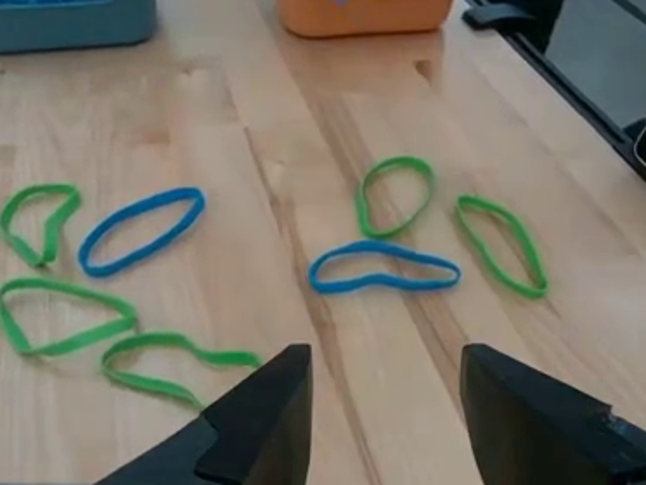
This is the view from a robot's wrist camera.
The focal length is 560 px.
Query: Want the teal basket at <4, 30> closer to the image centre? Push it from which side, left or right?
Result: left
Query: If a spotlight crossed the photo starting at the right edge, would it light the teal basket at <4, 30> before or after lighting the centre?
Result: after
